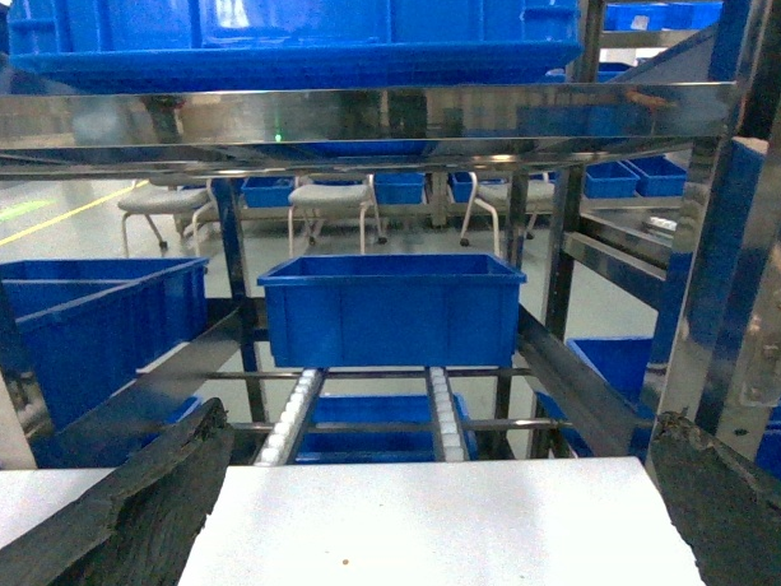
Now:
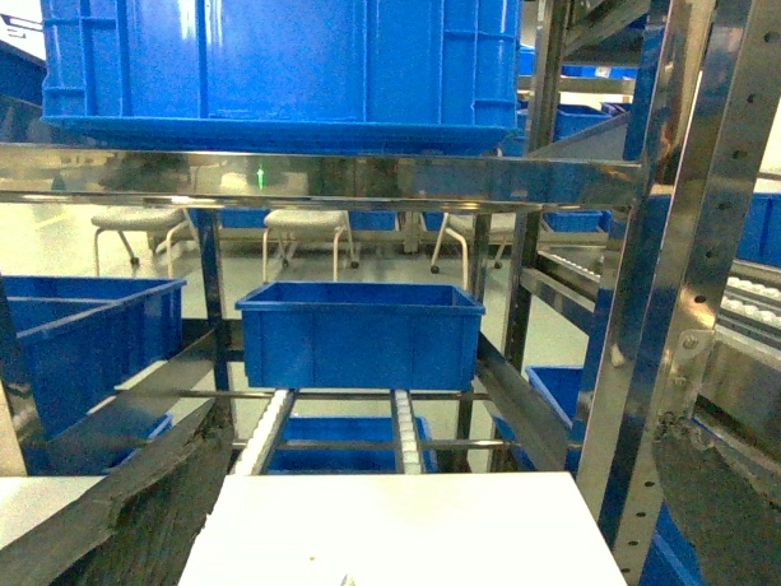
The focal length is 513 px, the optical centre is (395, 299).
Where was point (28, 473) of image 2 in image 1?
[38, 465]
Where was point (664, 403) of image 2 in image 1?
[751, 375]
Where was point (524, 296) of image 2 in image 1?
[566, 262]
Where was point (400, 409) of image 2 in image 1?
[437, 387]
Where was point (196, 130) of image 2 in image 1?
[191, 67]
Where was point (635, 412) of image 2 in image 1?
[714, 386]
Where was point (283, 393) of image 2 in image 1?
[311, 372]
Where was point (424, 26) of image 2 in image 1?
out of view
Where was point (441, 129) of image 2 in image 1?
[484, 47]
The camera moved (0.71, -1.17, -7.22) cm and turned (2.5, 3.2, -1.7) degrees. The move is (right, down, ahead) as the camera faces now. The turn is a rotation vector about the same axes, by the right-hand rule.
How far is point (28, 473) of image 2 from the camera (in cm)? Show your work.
Same point in image 1: (38, 465)
Lens distortion: small
Corrected for the turn = (38, 465) rotated by (-2.5, -3.2, 1.7) degrees = (-18, 486)
Disparity in x = -18 - 28 = -46 px
Pixels from centre = -18 - 395 = -413 px
Depth = (focal length * move right - pixels from centre * move ahead) / disparity = (513 * 0.71 - (-413) * (-7.22)) / (-46) = (364.23 - 2981.86) / (-46) = -2617.63 / (-46) = 56.9 cm
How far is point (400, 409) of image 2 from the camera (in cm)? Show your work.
Same point in image 1: (437, 387)
Lens distortion: small
Corrected for the turn = (437, 387) rotated by (-2.5, -3.2, 1.7) degrees = (406, 411)
Disparity in x = 406 - 400 = 6 px, too small to triangulate
Estimated depth ≈ 90.3 cm
